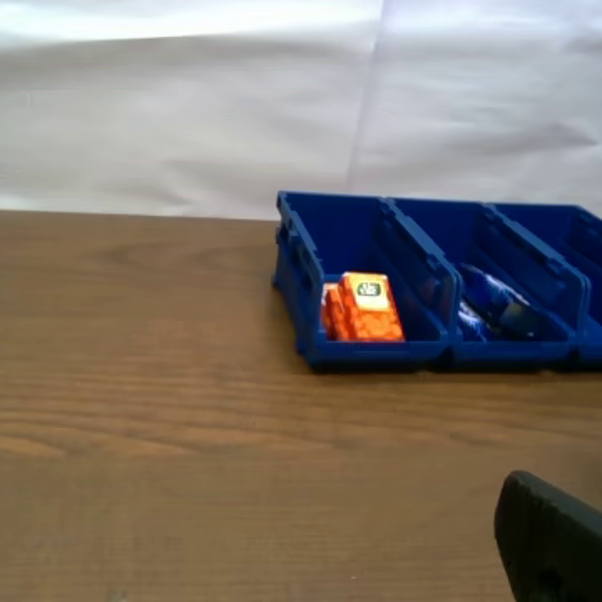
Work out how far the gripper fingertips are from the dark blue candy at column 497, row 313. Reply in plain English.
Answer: The dark blue candy at column 497, row 313 sits 386 millimetres from the gripper's fingertips.
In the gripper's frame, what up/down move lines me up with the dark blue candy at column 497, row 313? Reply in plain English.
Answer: The up/down offset of the dark blue candy at column 497, row 313 from the tool axis, in gripper coordinates, is 121 millimetres down.
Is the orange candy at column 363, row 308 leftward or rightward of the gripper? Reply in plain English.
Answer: In this image, the orange candy at column 363, row 308 sits on the gripper's right.
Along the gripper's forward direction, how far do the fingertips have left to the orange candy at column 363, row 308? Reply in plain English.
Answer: The approach-axis offset between the TCP and the orange candy at column 363, row 308 is 288 millimetres.
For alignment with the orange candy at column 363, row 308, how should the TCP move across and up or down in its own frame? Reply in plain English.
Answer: The alignment correction needed for the orange candy at column 363, row 308 in the gripper frame is 83 millimetres right and 107 millimetres down.
